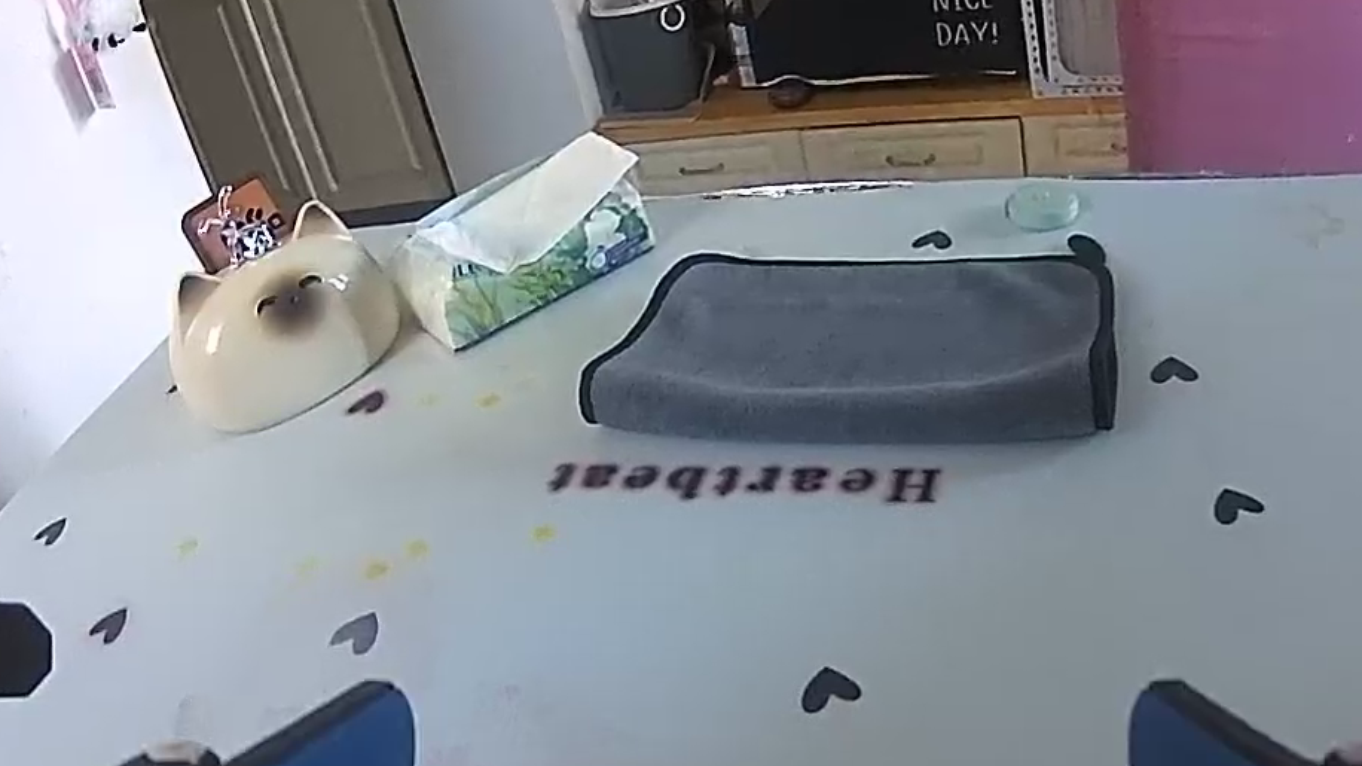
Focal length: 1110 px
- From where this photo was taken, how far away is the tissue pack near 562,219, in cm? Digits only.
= 77.1
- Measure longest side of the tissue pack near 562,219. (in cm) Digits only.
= 18.5
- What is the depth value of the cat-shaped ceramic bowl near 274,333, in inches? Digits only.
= 27.9
